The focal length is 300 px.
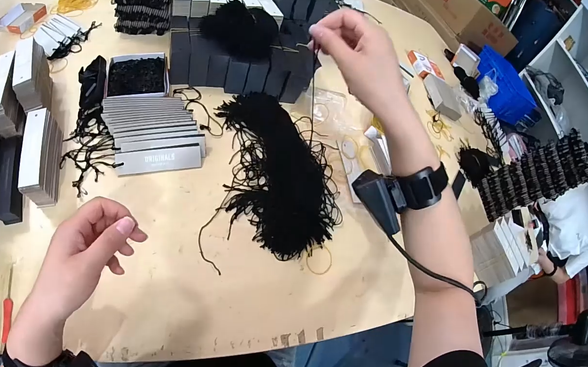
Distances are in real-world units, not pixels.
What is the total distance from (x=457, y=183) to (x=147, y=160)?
689 mm

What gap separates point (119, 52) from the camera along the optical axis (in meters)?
0.475

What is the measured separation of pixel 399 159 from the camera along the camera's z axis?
29.0cm

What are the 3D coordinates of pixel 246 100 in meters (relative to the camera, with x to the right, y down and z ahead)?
(-0.079, -0.148, 0.513)

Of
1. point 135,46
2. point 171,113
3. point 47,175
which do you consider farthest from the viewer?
point 135,46

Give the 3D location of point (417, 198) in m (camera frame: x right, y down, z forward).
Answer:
(0.126, 0.011, 0.283)

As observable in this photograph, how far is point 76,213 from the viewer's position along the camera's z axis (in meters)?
0.201

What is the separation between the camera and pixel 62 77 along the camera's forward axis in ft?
1.335

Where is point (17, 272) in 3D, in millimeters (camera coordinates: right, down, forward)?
(-355, 111, 252)

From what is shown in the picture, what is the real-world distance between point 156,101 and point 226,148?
13.5cm

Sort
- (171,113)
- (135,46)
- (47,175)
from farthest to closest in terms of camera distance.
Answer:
(135,46) → (171,113) → (47,175)

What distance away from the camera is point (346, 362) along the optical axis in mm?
1149

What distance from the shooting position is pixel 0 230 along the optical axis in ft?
0.861

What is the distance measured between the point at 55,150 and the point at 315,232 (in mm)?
408

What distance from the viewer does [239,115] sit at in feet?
1.620

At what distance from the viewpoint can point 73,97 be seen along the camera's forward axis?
1.290 feet

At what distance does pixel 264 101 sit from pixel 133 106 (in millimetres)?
228

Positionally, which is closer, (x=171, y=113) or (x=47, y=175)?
(x=47, y=175)

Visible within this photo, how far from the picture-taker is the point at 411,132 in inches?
10.27

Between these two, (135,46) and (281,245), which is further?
(135,46)

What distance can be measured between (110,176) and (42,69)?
0.229 m

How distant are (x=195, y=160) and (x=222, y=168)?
1.66 inches
